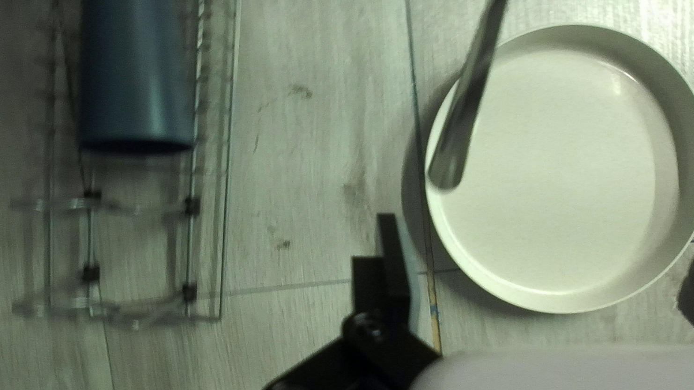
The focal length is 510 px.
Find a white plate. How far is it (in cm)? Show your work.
Location: (567, 217)
Endpoints: (509, 302), (647, 46)
Span in pixels = sqrt((647 - 509)^2 + (302 - 46)^2) = 291 px
Actual span: about 26.1 cm
Distance = focal length * actual span / span in pixels = 510 * 26.1 / 291 = 45.7 cm
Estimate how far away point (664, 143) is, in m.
0.468
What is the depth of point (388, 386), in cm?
9.5
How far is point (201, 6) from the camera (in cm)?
44.7
